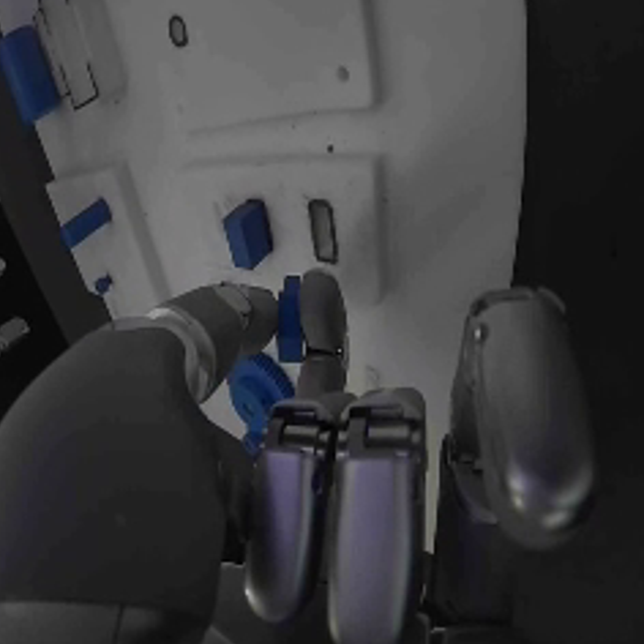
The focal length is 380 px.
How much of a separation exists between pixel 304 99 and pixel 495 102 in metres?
0.07

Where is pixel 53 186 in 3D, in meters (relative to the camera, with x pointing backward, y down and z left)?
(-0.276, -0.108, 0.244)

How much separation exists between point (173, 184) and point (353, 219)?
0.12 m

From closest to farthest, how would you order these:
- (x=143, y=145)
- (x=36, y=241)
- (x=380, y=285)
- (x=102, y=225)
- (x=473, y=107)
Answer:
(x=473, y=107), (x=380, y=285), (x=143, y=145), (x=102, y=225), (x=36, y=241)

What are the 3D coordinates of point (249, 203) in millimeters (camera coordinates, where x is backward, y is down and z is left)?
(-171, -46, 33)

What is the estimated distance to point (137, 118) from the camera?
19.7 cm

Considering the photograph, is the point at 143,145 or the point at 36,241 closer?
the point at 143,145

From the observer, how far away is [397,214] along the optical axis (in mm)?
149

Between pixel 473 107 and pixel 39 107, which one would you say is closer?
pixel 473 107

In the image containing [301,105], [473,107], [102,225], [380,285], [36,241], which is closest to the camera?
[473,107]

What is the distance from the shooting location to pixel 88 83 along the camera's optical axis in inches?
6.77

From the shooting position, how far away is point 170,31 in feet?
0.48

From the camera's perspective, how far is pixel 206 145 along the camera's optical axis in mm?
182

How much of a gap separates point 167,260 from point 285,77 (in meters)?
0.16

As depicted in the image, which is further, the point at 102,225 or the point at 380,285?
the point at 102,225

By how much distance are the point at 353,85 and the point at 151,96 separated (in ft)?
0.42

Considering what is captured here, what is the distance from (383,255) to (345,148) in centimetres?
3.8

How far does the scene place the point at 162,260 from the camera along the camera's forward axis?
0.840 feet

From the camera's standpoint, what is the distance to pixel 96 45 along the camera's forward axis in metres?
0.17

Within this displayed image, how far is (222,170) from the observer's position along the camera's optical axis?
0.570ft

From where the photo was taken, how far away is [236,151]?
0.17 m

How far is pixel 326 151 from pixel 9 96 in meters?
0.39

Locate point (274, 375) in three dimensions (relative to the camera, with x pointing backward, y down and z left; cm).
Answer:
(-23.3, 2.7, 3.0)
